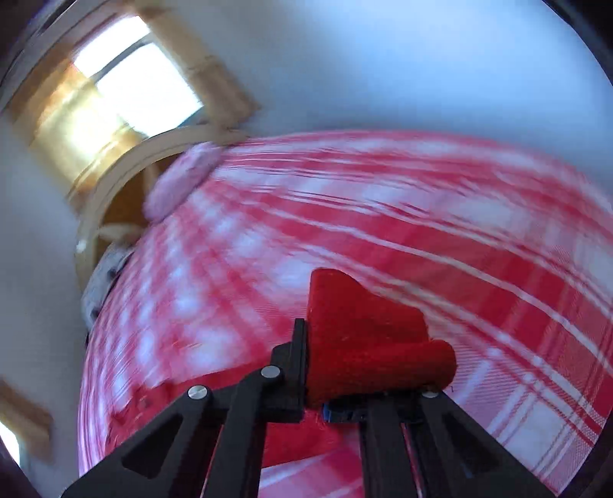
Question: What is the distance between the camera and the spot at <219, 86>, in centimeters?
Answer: 121.9

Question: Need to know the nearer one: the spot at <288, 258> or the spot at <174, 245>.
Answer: spot at <288, 258>

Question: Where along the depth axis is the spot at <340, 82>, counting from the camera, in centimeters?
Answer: 111.7

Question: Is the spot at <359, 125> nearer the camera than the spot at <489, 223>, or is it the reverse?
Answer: spot at <489, 223>

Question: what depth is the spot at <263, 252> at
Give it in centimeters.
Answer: 38.6

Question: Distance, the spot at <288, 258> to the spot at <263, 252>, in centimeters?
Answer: 6.4

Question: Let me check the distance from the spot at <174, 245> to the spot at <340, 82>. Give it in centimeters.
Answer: 130.1

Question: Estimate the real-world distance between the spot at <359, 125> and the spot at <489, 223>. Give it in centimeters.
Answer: 139.9

